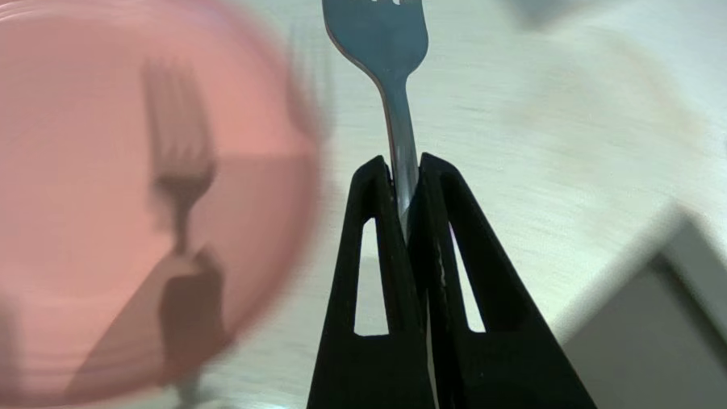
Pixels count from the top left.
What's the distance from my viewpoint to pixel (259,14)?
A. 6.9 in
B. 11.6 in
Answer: B.
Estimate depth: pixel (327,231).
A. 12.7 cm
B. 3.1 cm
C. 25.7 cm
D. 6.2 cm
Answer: C.
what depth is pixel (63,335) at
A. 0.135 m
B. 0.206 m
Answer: B.
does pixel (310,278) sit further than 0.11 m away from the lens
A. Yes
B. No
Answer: A.
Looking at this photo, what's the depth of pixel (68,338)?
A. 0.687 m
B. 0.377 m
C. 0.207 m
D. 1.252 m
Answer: C.
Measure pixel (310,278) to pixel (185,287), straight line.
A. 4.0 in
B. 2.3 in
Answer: B.
